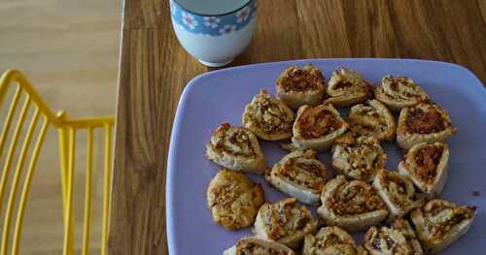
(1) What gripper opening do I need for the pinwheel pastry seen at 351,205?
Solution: Approximately 53 millimeters.
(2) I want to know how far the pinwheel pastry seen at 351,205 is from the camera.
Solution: Looks like 691 millimeters.
